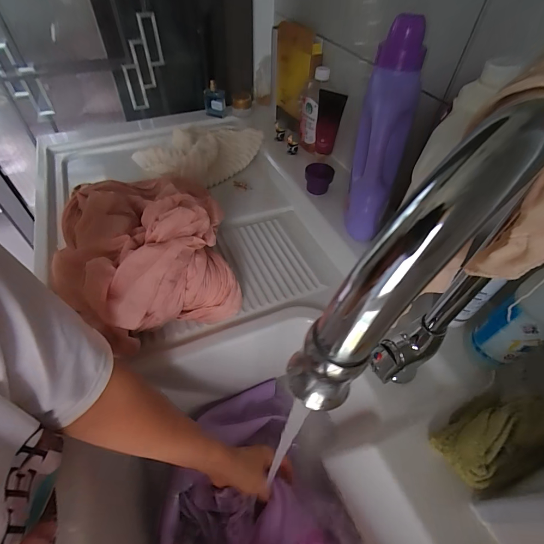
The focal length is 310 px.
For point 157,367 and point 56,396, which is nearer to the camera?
point 56,396

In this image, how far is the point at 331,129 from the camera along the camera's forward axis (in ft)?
2.166

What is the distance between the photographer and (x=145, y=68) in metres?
0.796

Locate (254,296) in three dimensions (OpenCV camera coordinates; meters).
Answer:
(-0.029, 0.042, 0.526)

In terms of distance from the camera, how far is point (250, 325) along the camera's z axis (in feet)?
1.562

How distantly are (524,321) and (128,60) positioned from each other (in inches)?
38.06

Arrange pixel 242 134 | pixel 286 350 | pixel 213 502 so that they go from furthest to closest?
1. pixel 242 134
2. pixel 286 350
3. pixel 213 502

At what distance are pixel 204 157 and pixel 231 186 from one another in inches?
3.56

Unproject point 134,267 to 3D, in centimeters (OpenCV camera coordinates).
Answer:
(-16.1, -0.5, 36.7)

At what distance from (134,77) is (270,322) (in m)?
0.759

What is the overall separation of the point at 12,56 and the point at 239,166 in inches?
22.62

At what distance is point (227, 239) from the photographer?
2.040 ft

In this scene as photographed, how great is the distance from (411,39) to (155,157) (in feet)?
1.914

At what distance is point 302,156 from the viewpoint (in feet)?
2.406

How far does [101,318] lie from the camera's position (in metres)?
0.353

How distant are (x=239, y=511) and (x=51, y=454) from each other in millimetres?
267

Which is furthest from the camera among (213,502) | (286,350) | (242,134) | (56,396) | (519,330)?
(242,134)

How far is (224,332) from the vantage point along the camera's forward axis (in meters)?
0.465

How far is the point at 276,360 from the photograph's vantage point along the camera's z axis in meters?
0.552

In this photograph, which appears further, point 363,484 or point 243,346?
point 243,346

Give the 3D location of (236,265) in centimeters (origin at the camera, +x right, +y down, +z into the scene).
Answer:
(-6.5, -1.3, 57.5)

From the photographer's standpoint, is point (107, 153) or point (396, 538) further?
point (107, 153)

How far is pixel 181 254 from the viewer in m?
0.396
